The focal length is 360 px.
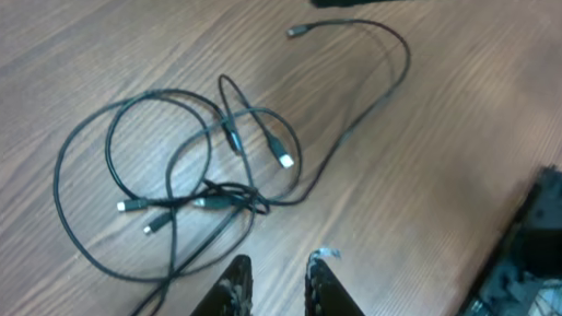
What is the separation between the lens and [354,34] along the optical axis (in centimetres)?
51.9

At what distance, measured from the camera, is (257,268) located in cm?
40.6

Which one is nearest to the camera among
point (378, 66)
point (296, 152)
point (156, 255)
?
point (156, 255)

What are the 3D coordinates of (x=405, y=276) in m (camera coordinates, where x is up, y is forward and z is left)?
(-0.148, 0.448, -0.156)

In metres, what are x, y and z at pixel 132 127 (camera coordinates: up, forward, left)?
(0.035, 0.409, 0.171)

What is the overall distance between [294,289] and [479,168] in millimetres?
324

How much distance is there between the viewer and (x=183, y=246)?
39.2 cm

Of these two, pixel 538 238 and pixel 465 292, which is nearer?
pixel 538 238

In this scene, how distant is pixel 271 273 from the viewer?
0.41 meters

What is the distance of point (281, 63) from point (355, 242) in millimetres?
251

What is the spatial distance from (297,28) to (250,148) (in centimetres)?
18.9

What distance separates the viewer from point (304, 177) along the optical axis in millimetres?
446

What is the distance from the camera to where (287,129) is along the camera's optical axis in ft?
1.49

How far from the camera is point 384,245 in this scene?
45.1cm

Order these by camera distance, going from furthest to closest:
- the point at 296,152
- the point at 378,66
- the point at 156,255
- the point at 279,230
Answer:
the point at 378,66 > the point at 296,152 > the point at 279,230 > the point at 156,255

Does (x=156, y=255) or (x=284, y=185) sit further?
(x=284, y=185)

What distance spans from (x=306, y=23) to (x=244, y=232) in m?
0.30

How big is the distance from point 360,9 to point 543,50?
1.170ft

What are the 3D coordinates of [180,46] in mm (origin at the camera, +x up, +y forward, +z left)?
(142, 448, 127)

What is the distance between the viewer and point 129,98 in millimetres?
414

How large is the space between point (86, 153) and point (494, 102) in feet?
1.91

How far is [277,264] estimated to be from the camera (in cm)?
41.3

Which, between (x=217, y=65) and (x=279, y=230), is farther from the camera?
(x=217, y=65)
